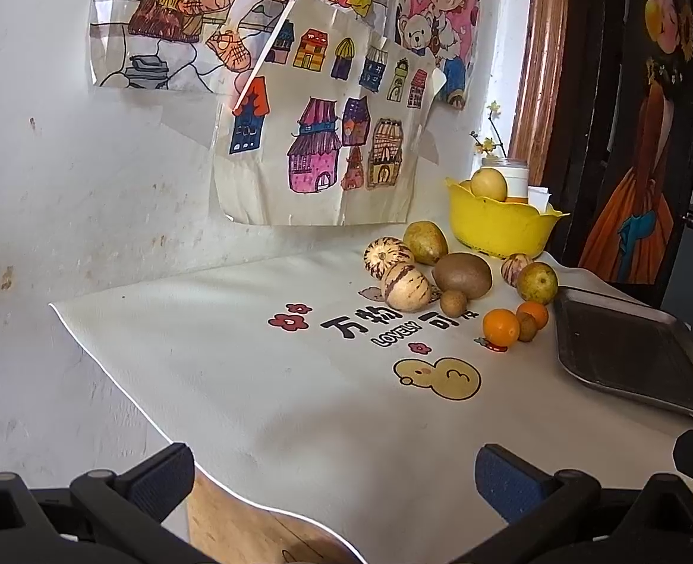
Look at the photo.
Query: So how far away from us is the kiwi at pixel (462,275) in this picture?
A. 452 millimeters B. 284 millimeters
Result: A. 452 millimeters
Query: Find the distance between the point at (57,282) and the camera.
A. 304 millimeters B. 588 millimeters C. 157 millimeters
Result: A. 304 millimeters
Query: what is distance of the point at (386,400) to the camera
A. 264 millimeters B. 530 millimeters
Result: A. 264 millimeters
